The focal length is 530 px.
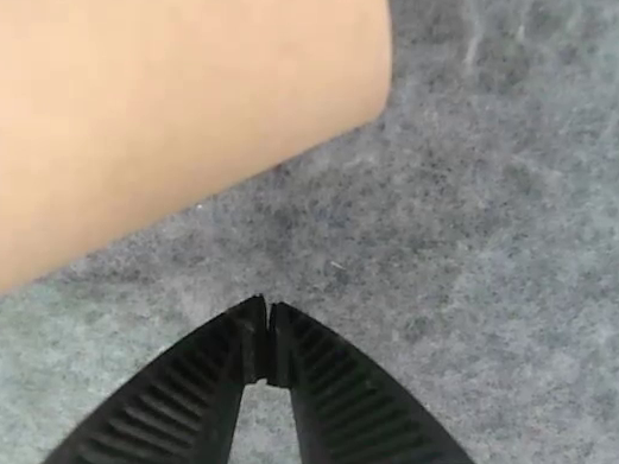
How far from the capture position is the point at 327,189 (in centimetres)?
13.1

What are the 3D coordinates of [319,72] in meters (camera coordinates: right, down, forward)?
(0.001, -0.024, 0.080)

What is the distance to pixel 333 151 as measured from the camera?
0.425 feet

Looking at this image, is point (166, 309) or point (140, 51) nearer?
point (140, 51)

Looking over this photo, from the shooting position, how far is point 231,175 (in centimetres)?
8.7

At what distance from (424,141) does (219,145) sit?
65 mm

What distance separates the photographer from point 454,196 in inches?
5.26

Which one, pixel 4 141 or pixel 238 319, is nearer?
pixel 4 141

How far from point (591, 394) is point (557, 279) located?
0.035 metres

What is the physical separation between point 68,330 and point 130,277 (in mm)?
21

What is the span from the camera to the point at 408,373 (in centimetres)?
14.3

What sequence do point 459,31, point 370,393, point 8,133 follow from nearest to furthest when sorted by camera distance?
point 8,133 < point 370,393 < point 459,31

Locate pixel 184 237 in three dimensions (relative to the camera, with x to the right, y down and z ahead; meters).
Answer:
(-0.031, 0.001, 0.133)

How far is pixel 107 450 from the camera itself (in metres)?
0.083

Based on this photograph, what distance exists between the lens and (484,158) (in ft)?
0.432

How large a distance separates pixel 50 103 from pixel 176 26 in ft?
0.060

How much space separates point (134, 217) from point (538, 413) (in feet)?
0.401

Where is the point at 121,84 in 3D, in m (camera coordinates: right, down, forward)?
(-0.024, -0.019, 0.069)

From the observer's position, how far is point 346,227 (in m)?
0.134

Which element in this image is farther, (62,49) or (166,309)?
(166,309)

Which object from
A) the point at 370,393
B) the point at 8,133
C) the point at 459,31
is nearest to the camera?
the point at 8,133

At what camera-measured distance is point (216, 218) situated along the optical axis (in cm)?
13.2

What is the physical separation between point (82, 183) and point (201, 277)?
6.3cm
